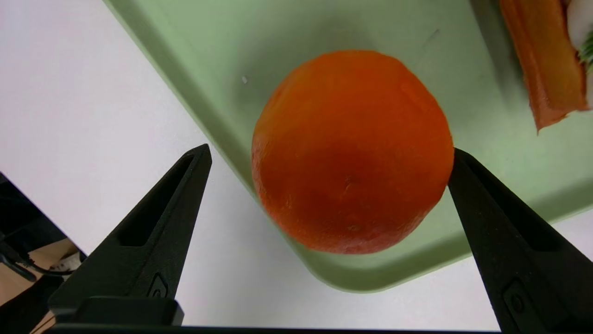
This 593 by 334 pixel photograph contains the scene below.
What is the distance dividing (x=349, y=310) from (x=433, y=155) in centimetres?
14.6

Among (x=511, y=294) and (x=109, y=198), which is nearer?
(x=511, y=294)

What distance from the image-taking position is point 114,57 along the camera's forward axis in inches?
6.00

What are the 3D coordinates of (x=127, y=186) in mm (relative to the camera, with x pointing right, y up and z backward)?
(-104, -11, -181)

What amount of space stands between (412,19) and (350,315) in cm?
17.6

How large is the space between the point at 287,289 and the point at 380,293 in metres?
0.06

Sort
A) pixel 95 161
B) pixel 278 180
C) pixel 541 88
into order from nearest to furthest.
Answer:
pixel 278 180 → pixel 541 88 → pixel 95 161

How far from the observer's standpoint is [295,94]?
93 mm

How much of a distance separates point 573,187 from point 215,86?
187mm

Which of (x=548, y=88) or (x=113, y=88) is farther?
(x=113, y=88)

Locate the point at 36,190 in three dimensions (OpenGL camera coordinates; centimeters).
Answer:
(-16.7, -1.4, -19.0)

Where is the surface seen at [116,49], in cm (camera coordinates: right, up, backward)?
(-9.3, 6.1, -15.1)

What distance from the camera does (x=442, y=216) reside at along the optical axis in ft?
0.54

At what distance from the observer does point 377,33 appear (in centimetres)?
13.4

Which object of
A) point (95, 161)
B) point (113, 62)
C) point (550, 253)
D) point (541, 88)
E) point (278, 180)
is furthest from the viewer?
point (95, 161)

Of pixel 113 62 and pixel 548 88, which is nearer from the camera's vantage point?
pixel 548 88

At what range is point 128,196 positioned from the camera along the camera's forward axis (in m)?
0.18

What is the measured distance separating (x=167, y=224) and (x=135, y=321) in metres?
0.03

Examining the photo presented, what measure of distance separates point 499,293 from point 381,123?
0.06 m

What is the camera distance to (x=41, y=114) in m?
0.17

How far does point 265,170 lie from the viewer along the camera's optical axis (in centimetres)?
9.7

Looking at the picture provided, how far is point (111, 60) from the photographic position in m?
0.15

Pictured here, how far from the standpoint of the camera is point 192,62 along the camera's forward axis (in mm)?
148
